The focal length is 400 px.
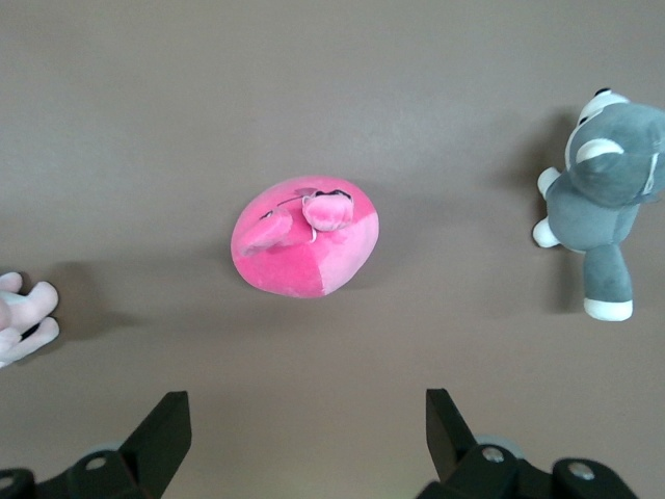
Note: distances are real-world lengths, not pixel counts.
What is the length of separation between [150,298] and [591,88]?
0.692 m

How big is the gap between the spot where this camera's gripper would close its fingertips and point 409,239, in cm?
43.8

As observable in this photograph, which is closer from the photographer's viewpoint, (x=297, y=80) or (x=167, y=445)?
(x=167, y=445)

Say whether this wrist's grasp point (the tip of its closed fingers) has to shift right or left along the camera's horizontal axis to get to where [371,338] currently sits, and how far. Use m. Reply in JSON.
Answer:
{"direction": "right", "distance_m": 0.065}

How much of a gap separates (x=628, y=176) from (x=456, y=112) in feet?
0.731

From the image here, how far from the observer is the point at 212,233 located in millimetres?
578

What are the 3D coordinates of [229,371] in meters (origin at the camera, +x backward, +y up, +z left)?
(-0.611, -0.183, 0.161)

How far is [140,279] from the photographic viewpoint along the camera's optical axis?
0.589 m

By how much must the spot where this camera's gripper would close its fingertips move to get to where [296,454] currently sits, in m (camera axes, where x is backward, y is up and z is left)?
(-0.467, -0.262, 0.050)

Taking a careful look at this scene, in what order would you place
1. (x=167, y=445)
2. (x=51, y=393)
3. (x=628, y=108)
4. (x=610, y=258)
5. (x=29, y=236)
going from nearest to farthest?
(x=167, y=445), (x=628, y=108), (x=610, y=258), (x=29, y=236), (x=51, y=393)

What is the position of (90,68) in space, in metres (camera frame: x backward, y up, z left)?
(-0.545, 0.250, 0.334)

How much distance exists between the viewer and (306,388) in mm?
614

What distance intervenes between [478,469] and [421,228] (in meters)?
0.492

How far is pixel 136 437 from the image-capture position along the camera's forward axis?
0.379ft

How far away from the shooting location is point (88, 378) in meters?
0.613

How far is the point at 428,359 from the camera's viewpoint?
606 millimetres

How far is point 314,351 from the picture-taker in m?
0.605

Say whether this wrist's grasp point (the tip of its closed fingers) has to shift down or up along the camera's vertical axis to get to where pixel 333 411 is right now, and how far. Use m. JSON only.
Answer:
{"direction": "down", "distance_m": 0.187}

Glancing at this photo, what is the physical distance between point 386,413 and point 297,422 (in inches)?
5.42

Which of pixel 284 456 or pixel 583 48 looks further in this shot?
pixel 284 456

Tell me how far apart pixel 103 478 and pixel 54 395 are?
26.16 inches

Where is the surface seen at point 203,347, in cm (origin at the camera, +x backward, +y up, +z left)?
(-60.5, -14.6, 19.9)

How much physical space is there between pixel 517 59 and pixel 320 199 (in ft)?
1.194

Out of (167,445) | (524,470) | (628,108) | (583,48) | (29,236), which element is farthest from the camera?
(29,236)

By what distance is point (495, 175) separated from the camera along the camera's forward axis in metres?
0.563

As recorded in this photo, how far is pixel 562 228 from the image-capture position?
516 mm

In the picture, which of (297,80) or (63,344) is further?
(63,344)
